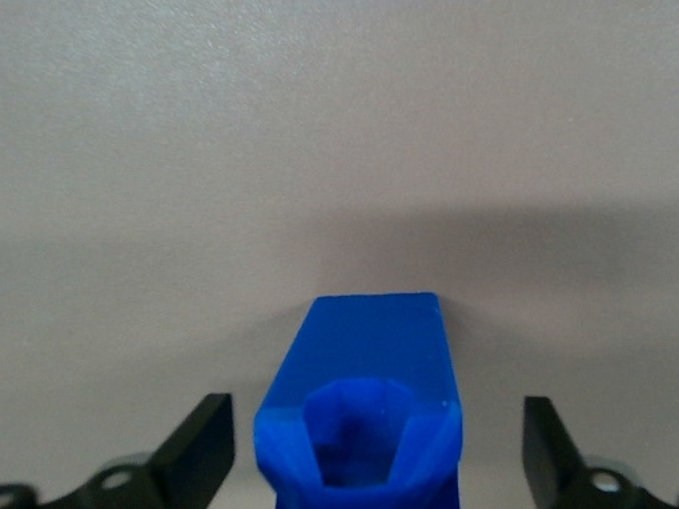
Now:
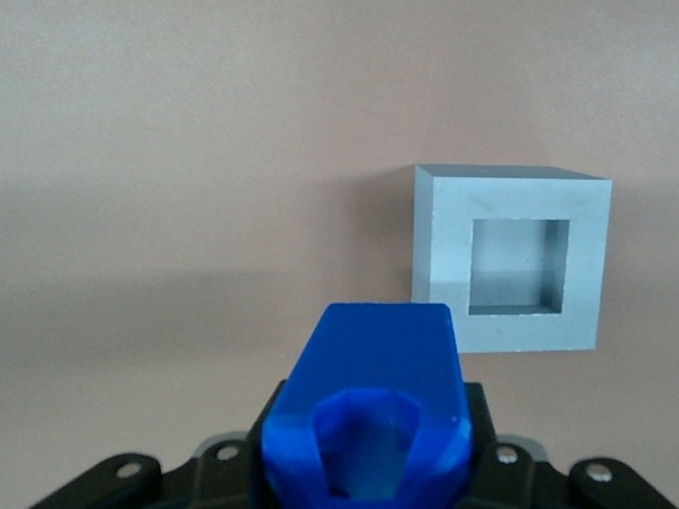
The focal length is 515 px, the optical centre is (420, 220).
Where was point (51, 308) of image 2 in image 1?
out of view
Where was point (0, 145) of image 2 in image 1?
out of view
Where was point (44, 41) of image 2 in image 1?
out of view
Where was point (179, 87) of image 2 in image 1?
out of view
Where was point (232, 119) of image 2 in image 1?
out of view
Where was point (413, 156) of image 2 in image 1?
out of view
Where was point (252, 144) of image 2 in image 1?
out of view
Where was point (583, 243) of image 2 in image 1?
out of view
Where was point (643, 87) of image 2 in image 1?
out of view
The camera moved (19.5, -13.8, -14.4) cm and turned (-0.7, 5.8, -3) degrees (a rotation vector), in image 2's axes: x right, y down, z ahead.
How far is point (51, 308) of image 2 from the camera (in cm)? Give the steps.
Match in image 1: out of view, so can't triangulate
Estimated depth ≈ 30.6 cm
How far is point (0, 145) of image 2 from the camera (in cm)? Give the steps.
Match in image 1: out of view, so can't triangulate
Estimated depth ≈ 28.7 cm
